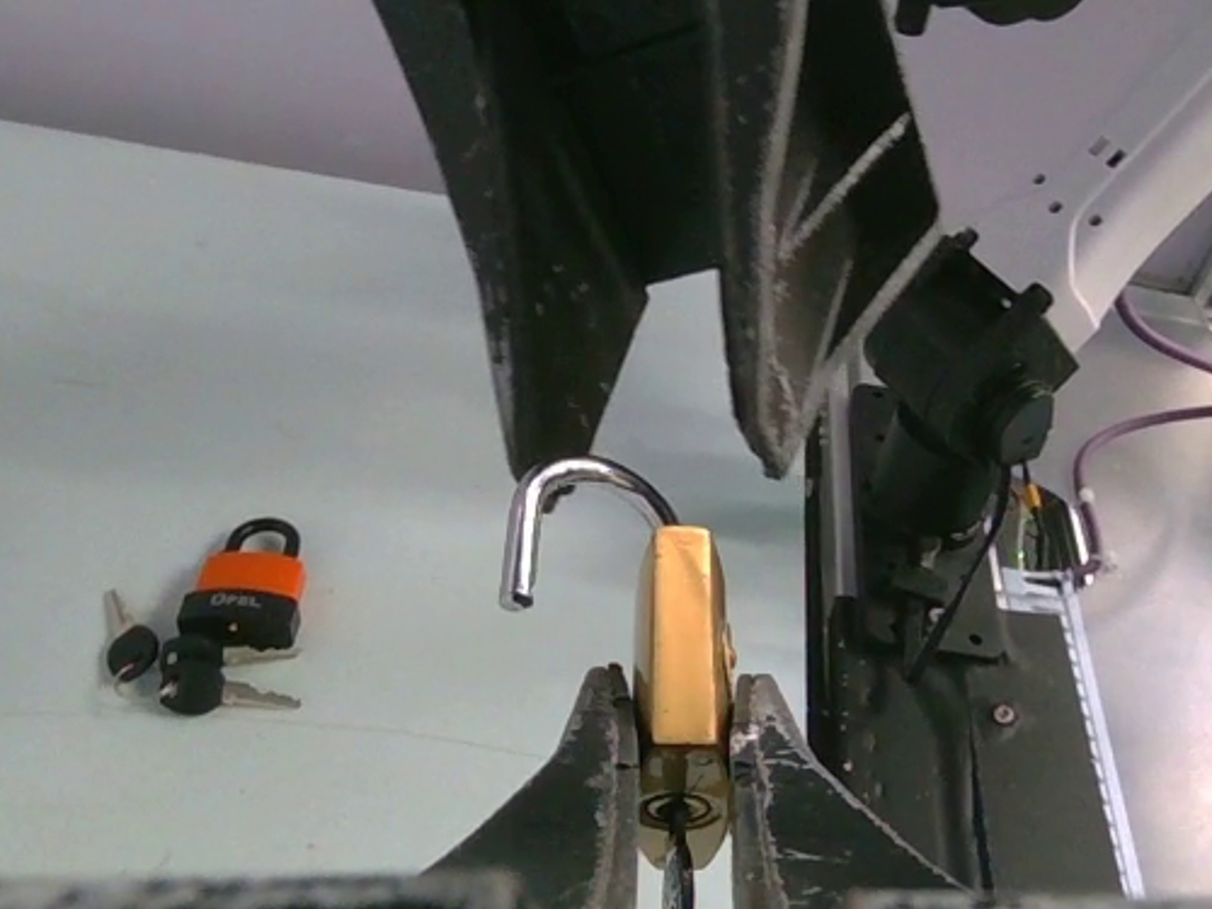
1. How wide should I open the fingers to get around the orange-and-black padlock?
4.2 cm
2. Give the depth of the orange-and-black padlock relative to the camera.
43.1 cm
